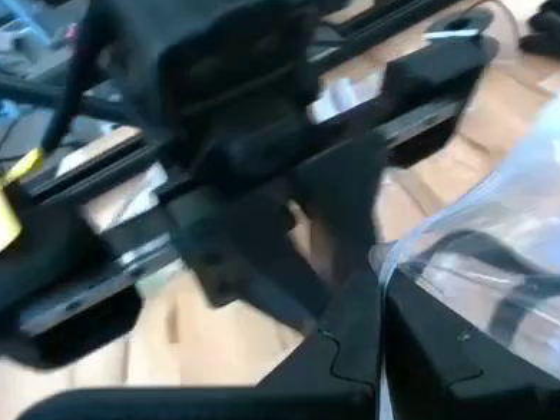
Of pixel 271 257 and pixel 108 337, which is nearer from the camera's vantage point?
pixel 271 257

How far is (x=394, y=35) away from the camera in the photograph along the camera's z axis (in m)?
0.561

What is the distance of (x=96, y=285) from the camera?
14.0 cm

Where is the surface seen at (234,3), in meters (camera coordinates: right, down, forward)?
(-0.010, -0.049, 0.112)

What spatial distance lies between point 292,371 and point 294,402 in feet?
0.089

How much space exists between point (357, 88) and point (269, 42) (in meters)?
0.387

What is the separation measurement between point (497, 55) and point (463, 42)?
324 millimetres

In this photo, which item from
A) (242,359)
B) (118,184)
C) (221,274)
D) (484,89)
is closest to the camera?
(221,274)

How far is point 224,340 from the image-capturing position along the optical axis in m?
0.336

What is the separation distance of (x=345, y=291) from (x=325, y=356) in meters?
0.026

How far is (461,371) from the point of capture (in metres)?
0.060

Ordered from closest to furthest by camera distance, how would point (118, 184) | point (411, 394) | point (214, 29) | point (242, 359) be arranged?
point (411, 394)
point (214, 29)
point (242, 359)
point (118, 184)

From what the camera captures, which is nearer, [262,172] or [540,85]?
[262,172]

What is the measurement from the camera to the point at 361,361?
6.3 cm

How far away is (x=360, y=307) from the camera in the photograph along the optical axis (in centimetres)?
8.1

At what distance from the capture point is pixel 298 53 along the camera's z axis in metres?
0.139

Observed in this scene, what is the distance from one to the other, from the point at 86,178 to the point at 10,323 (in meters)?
0.531

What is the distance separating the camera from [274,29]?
0.124 metres

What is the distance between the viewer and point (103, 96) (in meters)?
0.550

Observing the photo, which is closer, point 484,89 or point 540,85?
point 540,85

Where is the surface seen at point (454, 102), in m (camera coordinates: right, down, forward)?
(0.063, -0.039, 0.161)

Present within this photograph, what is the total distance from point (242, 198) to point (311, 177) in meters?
0.021

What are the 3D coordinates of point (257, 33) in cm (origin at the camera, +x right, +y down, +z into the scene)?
(-0.6, -4.6, 12.3)
